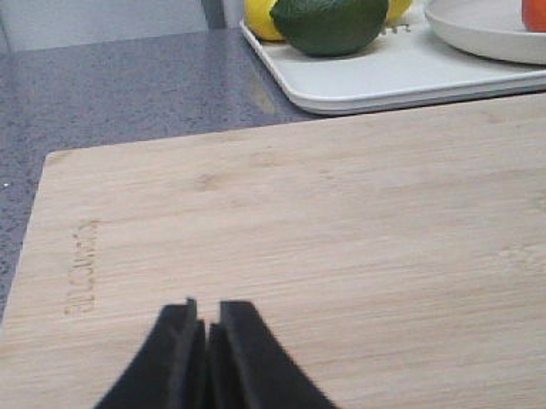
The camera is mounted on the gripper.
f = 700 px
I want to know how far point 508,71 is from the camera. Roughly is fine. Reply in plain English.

Seen from the camera, point 508,71 lies at a depth of 49 cm.

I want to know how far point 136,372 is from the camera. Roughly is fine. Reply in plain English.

Seen from the camera, point 136,372 lies at a depth of 9 cm.

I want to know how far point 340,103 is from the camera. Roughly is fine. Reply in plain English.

Seen from the camera, point 340,103 lies at a depth of 43 cm.

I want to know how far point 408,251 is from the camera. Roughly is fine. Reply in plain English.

Seen from the camera, point 408,251 lies at a depth of 26 cm.

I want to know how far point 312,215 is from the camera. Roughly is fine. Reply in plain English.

Seen from the camera, point 312,215 lies at a depth of 29 cm.

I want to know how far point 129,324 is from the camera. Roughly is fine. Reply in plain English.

Seen from the camera, point 129,324 lies at a depth of 22 cm.

